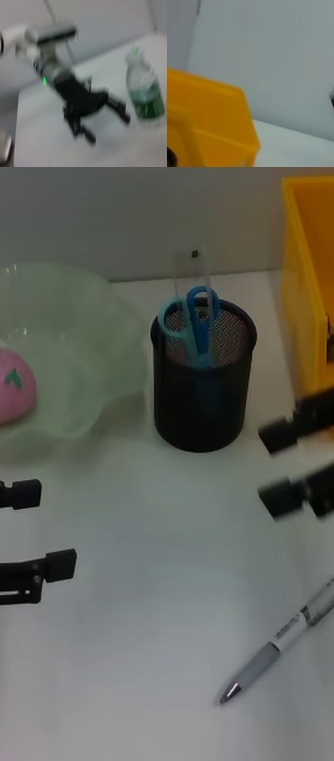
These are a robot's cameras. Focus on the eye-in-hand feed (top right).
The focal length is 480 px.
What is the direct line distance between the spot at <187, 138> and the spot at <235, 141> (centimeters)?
About 13.0 centimetres
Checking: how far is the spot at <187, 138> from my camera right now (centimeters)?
About 41.5 centimetres
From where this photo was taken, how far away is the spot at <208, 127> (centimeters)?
About 54.5 centimetres
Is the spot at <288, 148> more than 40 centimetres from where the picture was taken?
Yes
